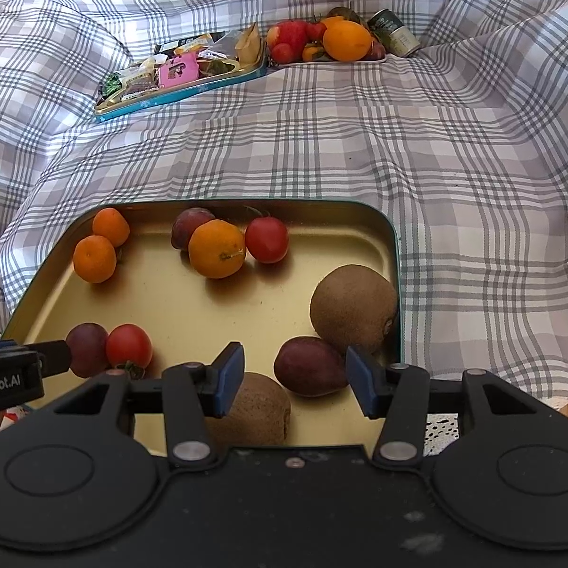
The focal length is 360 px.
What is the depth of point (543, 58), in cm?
25.1
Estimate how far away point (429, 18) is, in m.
0.479
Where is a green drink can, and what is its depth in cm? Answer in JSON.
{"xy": [386, 26], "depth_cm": 49.7}
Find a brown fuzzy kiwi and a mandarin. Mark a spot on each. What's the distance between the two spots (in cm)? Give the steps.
Brown fuzzy kiwi: pixel (355, 304), depth ≈ 20.4 cm
Mandarin: pixel (95, 260), depth ≈ 27.1 cm
Gap across the image ≈ 21.0 cm
Depth gap = 27.1 − 20.4 = 6.7 cm
Total distance = √(gap across the image² + depth gap²) = √(21.0² + 6.7²) = 22.0 cm
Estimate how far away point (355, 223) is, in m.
0.282
